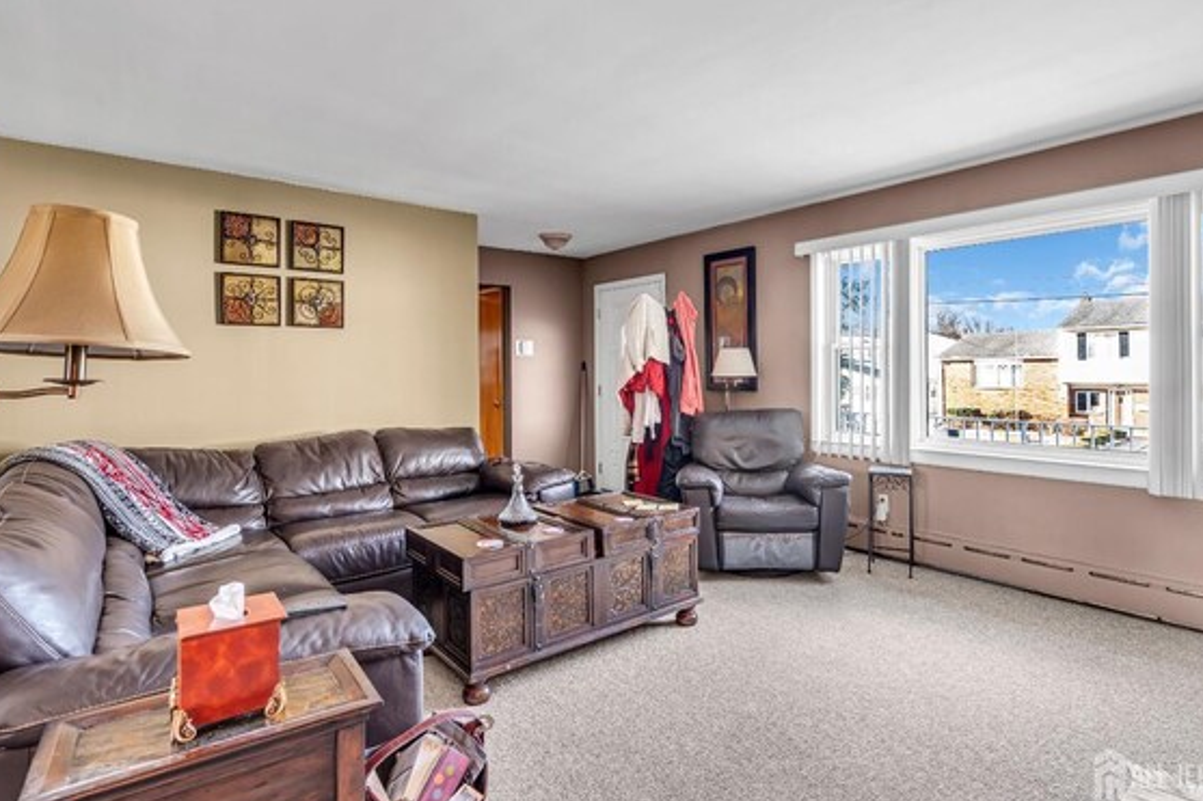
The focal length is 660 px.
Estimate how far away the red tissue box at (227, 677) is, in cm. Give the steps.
Edge pixels: (190, 606), (190, 741)
True span ≈ 23.3 cm
Span in the image = 741 − 606 = 135 px
Distance = focal length × true span ÷ span in the image = 660 × 23.3 ÷ 135 = 113.9 cm
